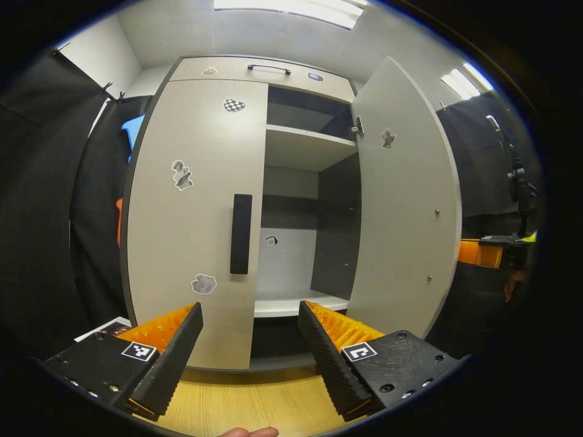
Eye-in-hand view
(1) How far does the camera sit from the surface at x=204, y=123, in centimetres? Leave out the unit.
Solution: 30.3
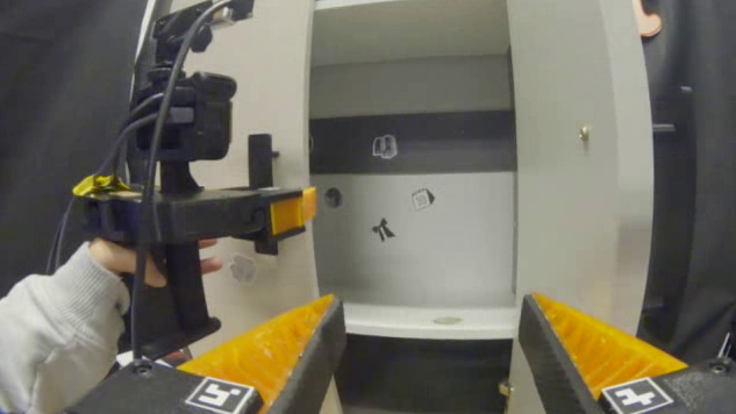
(2) How far does the camera sit from the surface at x=504, y=165, in centimetres? Leave out the unit.
Solution: 60.4
